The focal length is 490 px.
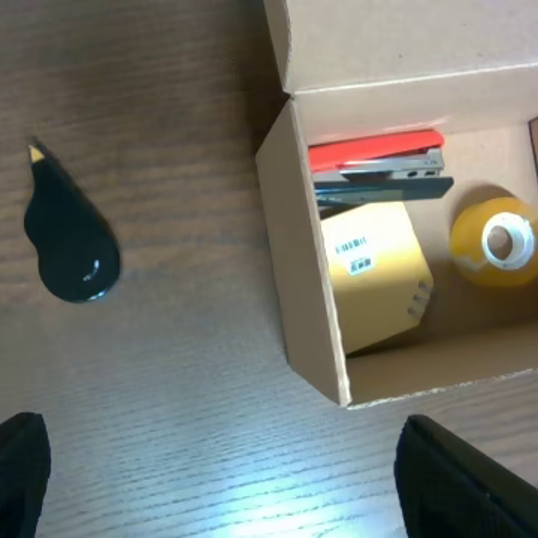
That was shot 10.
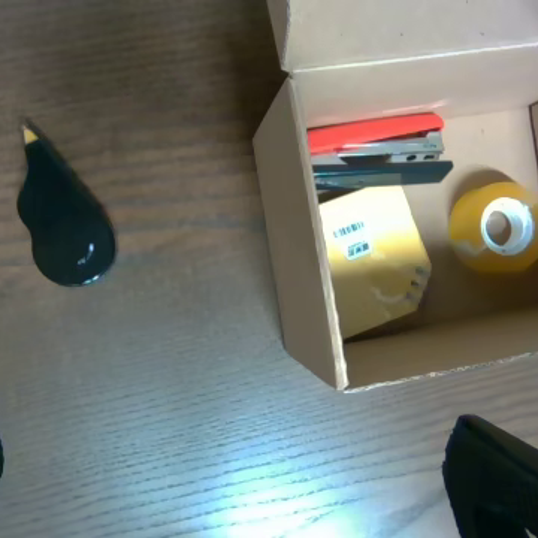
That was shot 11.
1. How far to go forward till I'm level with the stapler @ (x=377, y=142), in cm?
21.7
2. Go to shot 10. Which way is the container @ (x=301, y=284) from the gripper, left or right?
right
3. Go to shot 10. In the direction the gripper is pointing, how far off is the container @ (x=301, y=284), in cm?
14.2
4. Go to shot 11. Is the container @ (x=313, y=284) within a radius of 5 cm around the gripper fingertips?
no
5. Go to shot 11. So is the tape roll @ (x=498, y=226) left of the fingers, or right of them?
right
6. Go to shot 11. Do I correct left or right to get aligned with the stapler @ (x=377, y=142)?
right
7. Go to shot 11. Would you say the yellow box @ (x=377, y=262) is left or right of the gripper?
right
